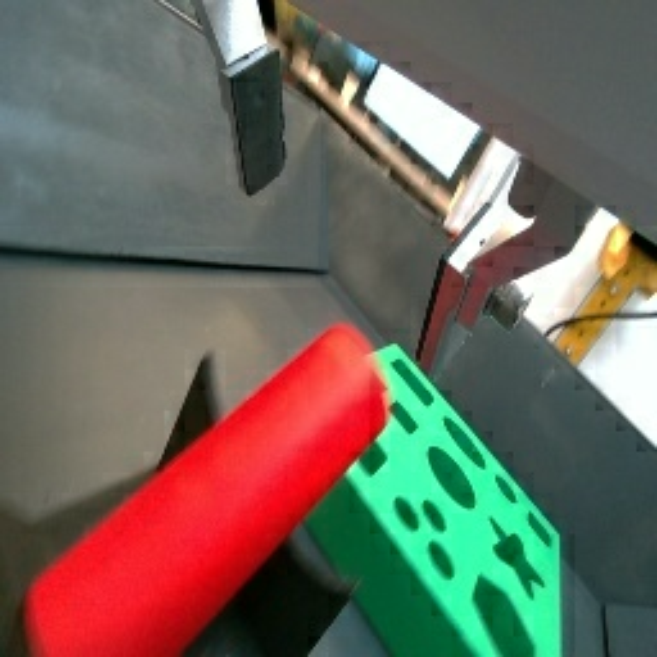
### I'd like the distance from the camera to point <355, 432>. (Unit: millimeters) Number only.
185

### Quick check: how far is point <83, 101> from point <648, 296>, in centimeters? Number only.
65.9

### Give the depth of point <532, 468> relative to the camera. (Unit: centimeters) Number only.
51.9

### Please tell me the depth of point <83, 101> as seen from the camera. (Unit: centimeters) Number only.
34.0

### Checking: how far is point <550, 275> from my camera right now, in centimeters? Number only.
60.5

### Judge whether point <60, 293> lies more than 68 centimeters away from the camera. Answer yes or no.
No.

